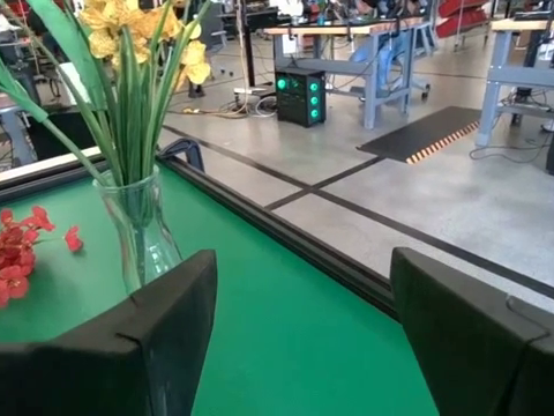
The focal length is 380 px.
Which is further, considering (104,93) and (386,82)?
(386,82)

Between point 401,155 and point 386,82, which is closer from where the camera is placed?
point 401,155

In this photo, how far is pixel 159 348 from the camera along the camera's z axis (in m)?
0.065

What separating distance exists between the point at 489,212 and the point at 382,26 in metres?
1.709

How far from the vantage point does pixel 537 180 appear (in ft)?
7.286

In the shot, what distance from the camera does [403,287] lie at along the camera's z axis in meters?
0.098

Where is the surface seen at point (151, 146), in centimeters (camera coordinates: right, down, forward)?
(-8.4, -4.2, 24.8)

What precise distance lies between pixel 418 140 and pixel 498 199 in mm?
927

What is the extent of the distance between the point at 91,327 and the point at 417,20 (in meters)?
3.640

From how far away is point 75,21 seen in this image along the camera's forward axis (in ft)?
0.656

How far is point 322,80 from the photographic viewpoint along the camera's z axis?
3.241m

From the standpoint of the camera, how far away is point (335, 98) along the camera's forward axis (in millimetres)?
3977

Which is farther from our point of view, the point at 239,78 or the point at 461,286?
the point at 239,78

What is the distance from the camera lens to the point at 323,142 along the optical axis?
9.738 feet

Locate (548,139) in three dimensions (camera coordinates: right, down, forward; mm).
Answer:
(1937, -490, 2720)

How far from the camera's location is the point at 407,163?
2.542 m

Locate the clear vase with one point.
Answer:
(144, 236)

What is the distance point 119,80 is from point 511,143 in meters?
3.065
